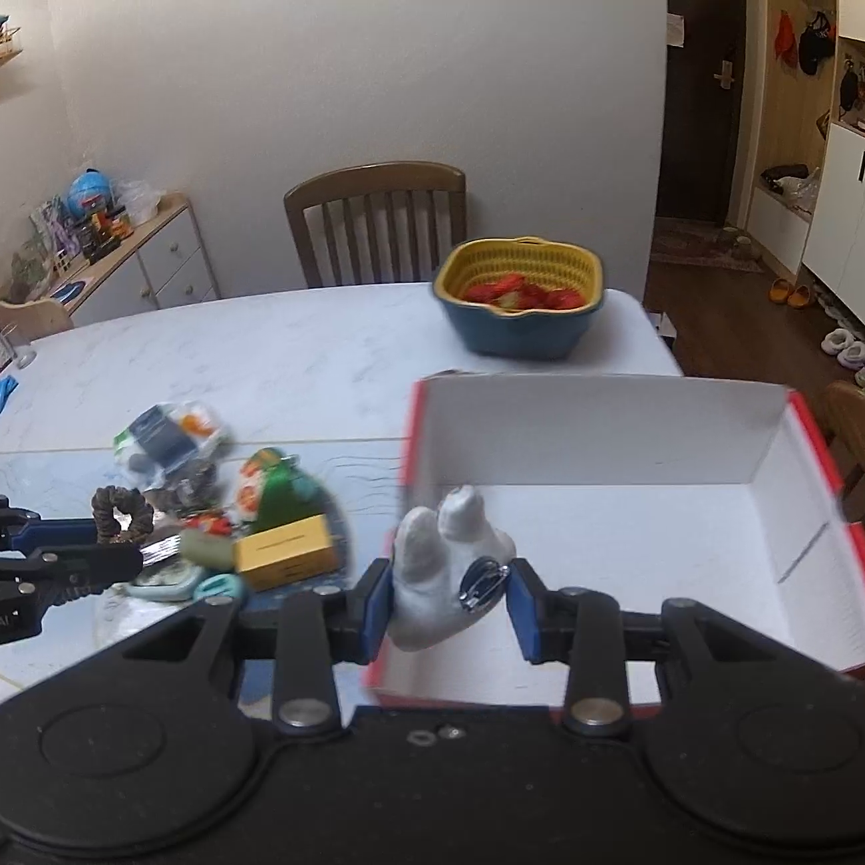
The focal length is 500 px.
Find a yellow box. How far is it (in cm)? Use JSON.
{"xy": [295, 551], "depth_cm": 33.9}
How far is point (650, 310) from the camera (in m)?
1.998
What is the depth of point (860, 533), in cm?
22.1
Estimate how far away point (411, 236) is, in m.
1.212
